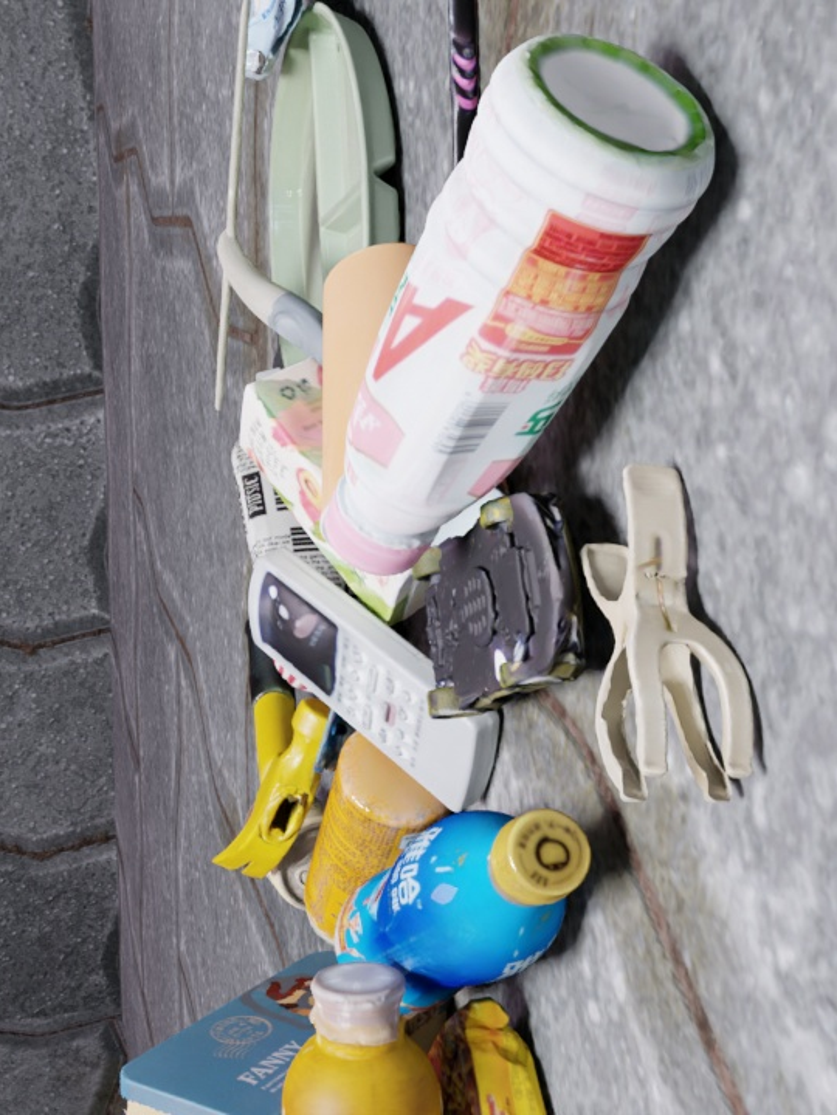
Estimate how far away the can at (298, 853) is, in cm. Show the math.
Edges: (313, 805), (293, 908)
True span: about 6.6 cm
Span in pixels = sqrt((313 - 293)^2 + (908 - 805)^2) = 105 px
Focal length: about 1420 px
Depth = focal length * true span / span in pixels = 1420 * 6.6 / 105 = 89.3 cm
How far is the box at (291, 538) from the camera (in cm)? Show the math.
Edges: (250, 458), (250, 691)
True span: about 12.6 cm
Span in pixels = 691 - 458 = 233 px
Depth = focal length * true span / span in pixels = 1420 * 12.6 / 233 = 76.8 cm
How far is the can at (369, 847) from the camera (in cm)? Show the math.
Edges: (430, 794), (311, 926)
True span: about 8.9 cm
Span in pixels = sqrt((430 - 311)^2 + (926 - 794)^2) = 178 px
Depth = focal length * true span / span in pixels = 1420 * 8.9 / 178 = 71.0 cm
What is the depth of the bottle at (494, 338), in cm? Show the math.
Edges: (655, 64), (334, 553)
True span: about 18.9 cm
Span in pixels = sqrt((655 - 334)^2 + (553 - 64)^2) = 585 px
Depth = focal length * true span / span in pixels = 1420 * 18.9 / 585 = 45.9 cm
